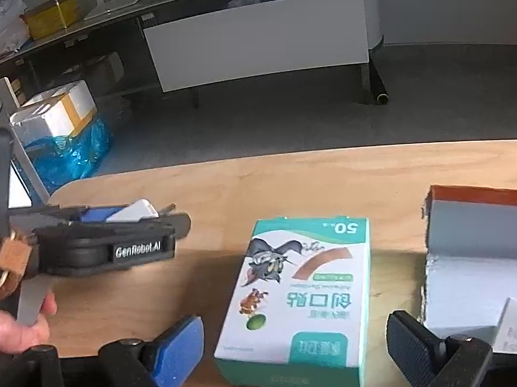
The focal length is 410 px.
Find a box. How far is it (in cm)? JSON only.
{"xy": [296, 318], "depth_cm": 18.6}
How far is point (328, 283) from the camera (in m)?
0.198
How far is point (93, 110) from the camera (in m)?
1.165
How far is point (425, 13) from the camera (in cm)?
127.5
